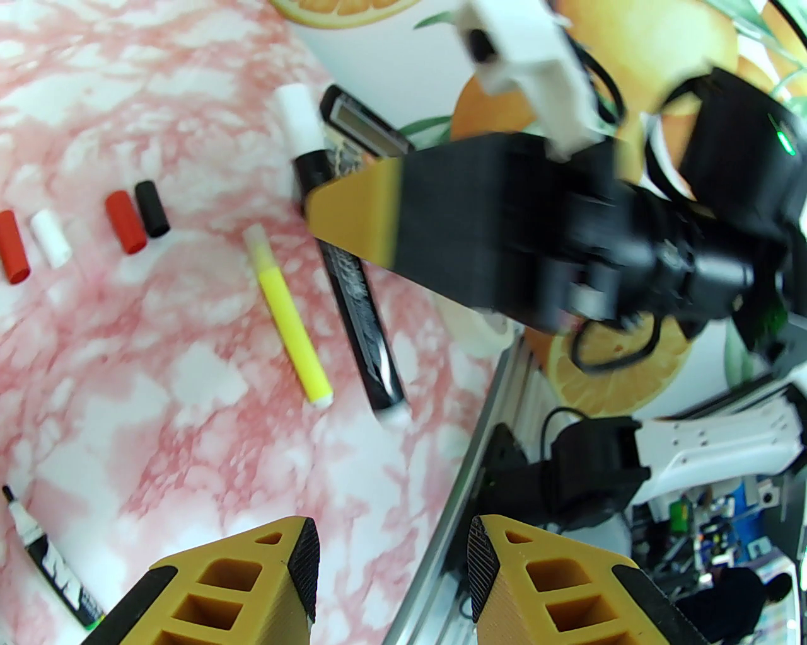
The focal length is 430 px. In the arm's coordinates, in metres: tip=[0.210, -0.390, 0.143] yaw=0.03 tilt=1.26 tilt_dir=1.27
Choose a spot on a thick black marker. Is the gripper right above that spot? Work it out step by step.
Thick black marker: pixel (301, 119)
Where the gripper would land: (172, 539)
Offset right in the image ≈ -0.040 m (measured parallel to the ground, though from here the point appears right of the landing spot)
Offset up in the image ≈ 0.130 m
Image right, in the arm's axes = (cos(yaw), sin(yaw)) = (cos(0.03), sin(0.03)) = (1.000, 0.030)
Image up, in the arm's axes = (-sin(yaw), cos(yaw)) = (-0.030, 1.000)
Move = offset right · image right + offset up · image up = -0.040 · (1.000, 0.030) + 0.130 · (-0.030, 1.000) = (-0.044, 0.129) m
Target = tip + move = (0.210, -0.390) + (-0.044, 0.129) = (0.166, -0.261) m
Length of the move = √((-0.044)² + 0.129²) = 0.136 m
Lined up (within 0.02 m)? 0.136 ≥ 0.02, so no
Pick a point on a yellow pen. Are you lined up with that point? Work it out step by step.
Yellow pen: pixel (301, 350)
Where the gripper would land: (172, 539)
Offset right in the image ≈ 0.058 m
Offset up in the image ≈ 0.131 m
Image right, in the arm's axes = (cos(yaw), sin(yaw)) = (cos(0.03), sin(0.03)) = (1.000, 0.030)
Image up, in the arm's axes = (-sin(yaw), cos(yaw)) = (-0.030, 1.000)
Move = offset right · image right + offset up · image up = 0.058 · (1.000, 0.030) + 0.131 · (-0.030, 1.000) = (0.054, 0.133) m
Target = tip + move = (0.210, -0.390) + (0.054, 0.133) = (0.264, -0.257) m
Length of the move = √(0.054² + 0.133²) = 0.144 m
Lined up (within 0.02 m)? 0.144 ≥ 0.02, so no
